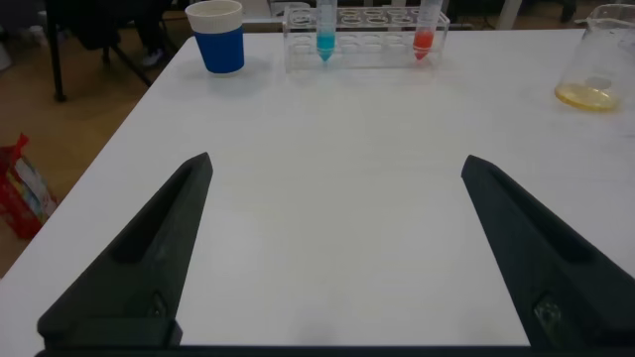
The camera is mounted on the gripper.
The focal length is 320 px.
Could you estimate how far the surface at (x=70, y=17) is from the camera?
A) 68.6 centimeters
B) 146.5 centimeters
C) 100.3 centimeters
B
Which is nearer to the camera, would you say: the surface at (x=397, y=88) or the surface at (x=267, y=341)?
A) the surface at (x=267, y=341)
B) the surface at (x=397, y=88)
A
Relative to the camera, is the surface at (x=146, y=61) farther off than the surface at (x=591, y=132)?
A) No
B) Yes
B
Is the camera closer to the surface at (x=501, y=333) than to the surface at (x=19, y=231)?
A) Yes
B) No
A
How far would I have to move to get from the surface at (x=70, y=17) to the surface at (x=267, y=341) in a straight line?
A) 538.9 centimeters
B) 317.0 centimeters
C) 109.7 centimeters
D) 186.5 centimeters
D
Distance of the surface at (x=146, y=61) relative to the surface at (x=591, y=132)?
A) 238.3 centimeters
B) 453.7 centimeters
A
